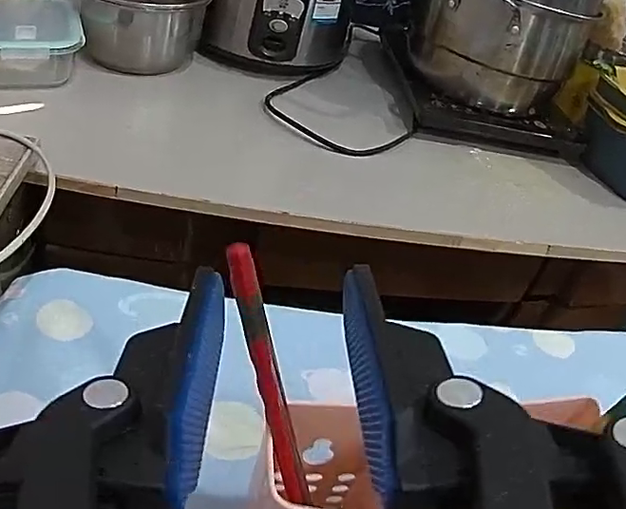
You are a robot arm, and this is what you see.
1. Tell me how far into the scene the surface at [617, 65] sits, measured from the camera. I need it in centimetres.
About 85.0 centimetres.
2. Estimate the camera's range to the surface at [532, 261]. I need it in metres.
About 0.819 metres.
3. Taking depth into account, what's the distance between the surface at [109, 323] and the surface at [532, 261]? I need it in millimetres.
About 604 millimetres.
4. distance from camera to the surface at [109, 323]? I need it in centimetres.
About 46.2 centimetres.
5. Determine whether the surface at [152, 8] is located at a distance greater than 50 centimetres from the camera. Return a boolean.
True
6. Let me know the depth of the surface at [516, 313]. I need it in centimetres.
About 91.2 centimetres.
